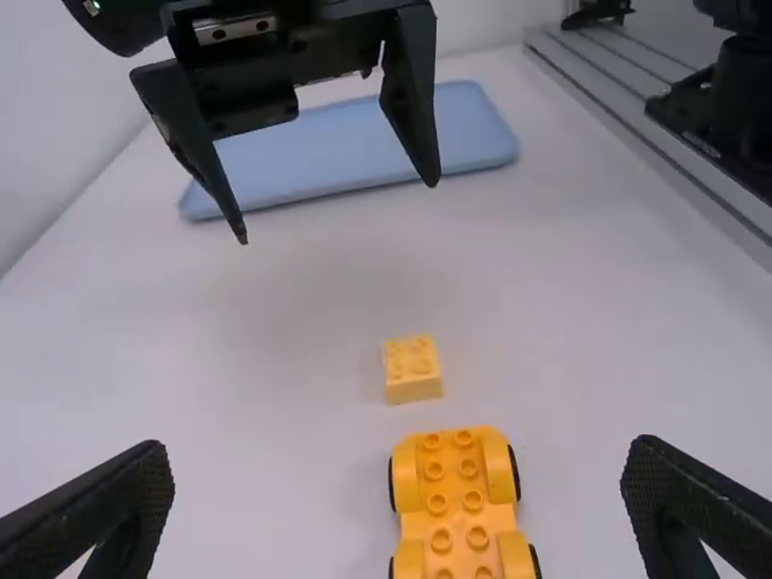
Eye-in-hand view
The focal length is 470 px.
**Before I do anything, I need to know how wide the block at x=413, y=368 is. I need it in millimetres. Answer in a sentence.**
The span of the block at x=413, y=368 from edge to edge is 34 millimetres.

**What distance separates the chassis at x=463, y=507 from the camera? I need it in millimetres. Answer in a sentence.**
From where the picture was taken, the chassis at x=463, y=507 is about 211 millimetres away.

**Depth reading at the block at x=413, y=368? I need it in millimetres. Answer in a sentence.**
The estimated depth of the block at x=413, y=368 from the camera is 283 millimetres.

